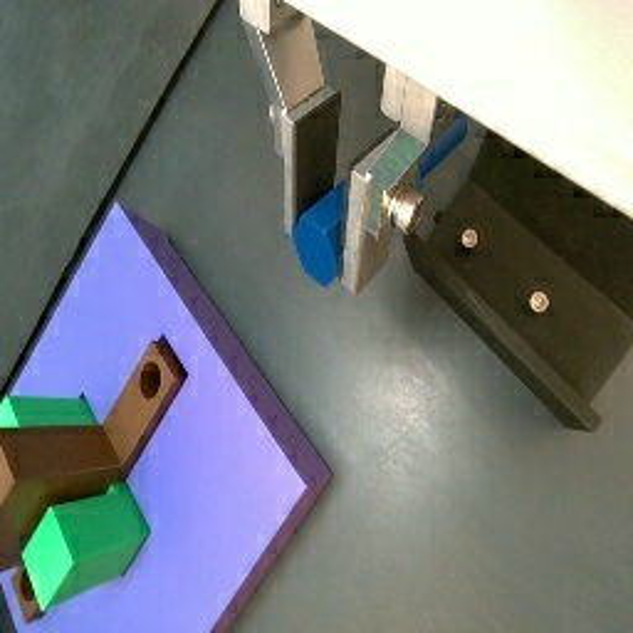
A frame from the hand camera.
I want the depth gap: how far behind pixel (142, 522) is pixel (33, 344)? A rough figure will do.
approximately 152 mm
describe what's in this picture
A metal two-finger gripper holds a blue bolt-like part over a dark grey surface, with a purple board carrying brown and green pieces at lower left and a black bracket with two screws at right.
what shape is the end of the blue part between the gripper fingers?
It looks hexagonal, like a bolt head.
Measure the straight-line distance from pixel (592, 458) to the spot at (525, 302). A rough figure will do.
approximately 76 mm
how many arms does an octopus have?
An octopus has eight arms.
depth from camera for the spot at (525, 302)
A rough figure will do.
approximately 237 mm
